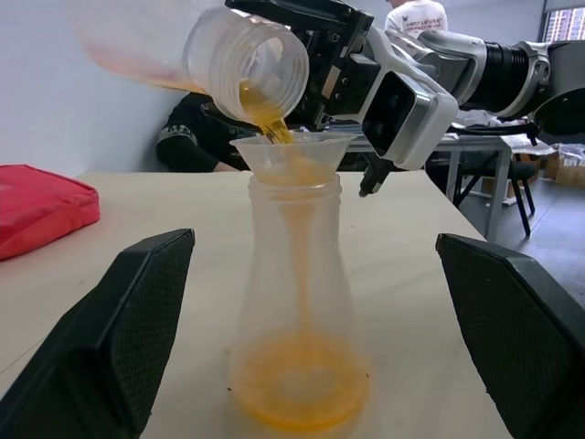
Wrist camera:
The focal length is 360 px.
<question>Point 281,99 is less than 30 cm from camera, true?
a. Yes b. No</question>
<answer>a</answer>
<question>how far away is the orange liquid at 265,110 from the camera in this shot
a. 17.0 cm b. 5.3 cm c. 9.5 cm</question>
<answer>a</answer>
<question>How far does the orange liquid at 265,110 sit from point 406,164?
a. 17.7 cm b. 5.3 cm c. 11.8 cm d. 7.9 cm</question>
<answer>d</answer>
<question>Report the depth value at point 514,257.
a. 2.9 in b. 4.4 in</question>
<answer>a</answer>
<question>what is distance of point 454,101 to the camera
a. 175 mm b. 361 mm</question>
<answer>a</answer>
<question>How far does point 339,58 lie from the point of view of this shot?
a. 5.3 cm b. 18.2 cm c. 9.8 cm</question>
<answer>b</answer>
